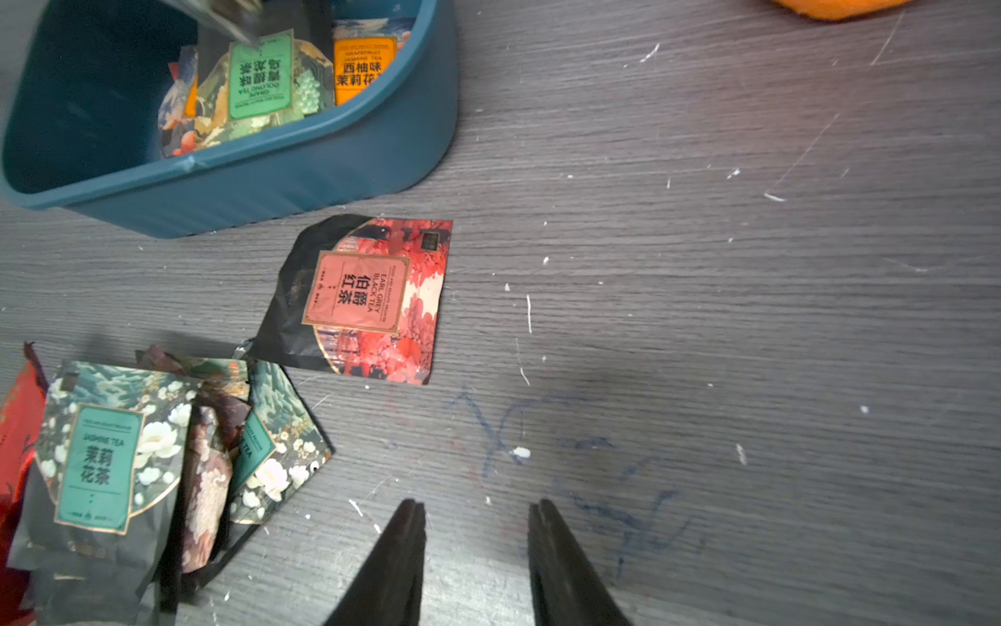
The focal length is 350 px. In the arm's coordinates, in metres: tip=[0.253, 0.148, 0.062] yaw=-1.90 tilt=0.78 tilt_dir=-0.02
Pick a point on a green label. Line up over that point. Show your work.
Green label: at (95, 496)
Spot straight below the gripper: (523, 483)
Offset right in the image ≈ -0.184 m
Offset up in the image ≈ -0.010 m
Image right, in the arm's axes = (cos(yaw), sin(yaw)) = (cos(-1.90), sin(-1.90)) = (-0.323, -0.946)
Image up, in the arm's axes = (-sin(yaw), cos(yaw)) = (0.946, -0.323)
Move = offset right × image right + offset up × image up = -0.184 × (-0.323, -0.946) + (-0.010) × (0.946, -0.323) = (0.050, 0.177) m
New position = tip + move = (0.253, 0.148) + (0.050, 0.177) = (0.303, 0.325) m
Distance to move = √(0.050² + 0.177²) = 0.184 m
Lined up already (within 0.02 m)? 0.184 ≥ 0.02, so no
